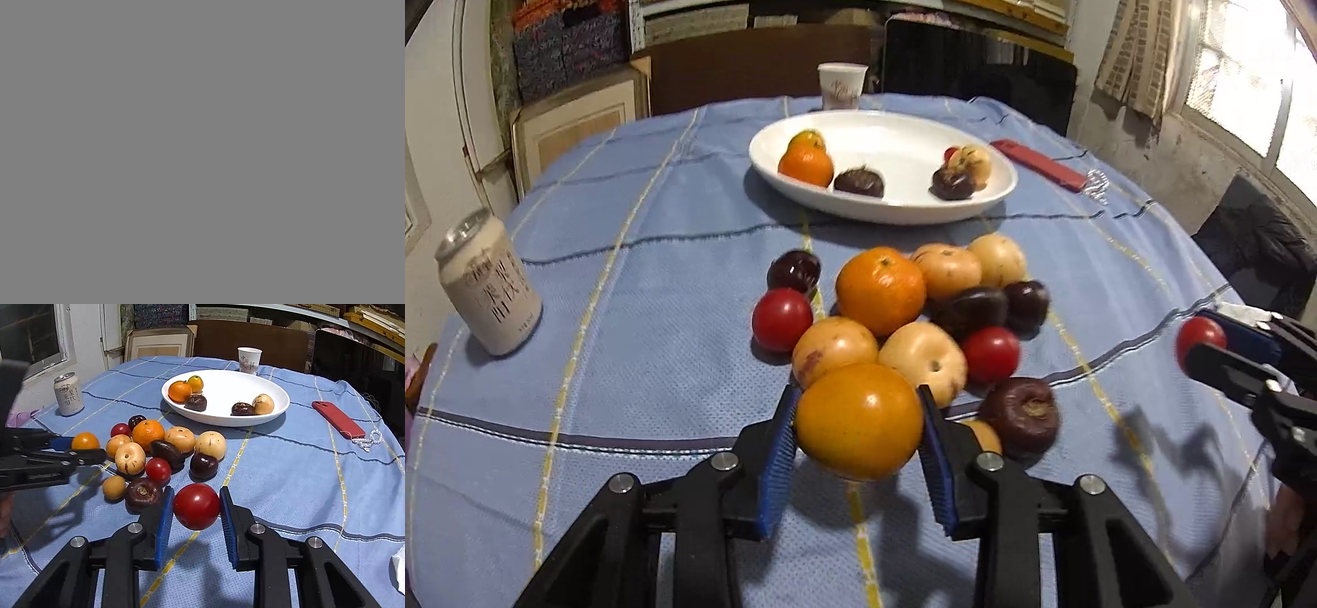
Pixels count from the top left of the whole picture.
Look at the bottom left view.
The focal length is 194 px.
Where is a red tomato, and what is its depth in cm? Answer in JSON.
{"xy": [196, 506], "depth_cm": 10.5}
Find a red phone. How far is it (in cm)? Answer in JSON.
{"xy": [337, 418], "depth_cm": 34.2}
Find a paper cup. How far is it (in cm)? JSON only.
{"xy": [249, 360], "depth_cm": 51.1}
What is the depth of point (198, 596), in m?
0.122
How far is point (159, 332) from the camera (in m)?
1.356
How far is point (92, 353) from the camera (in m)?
1.275
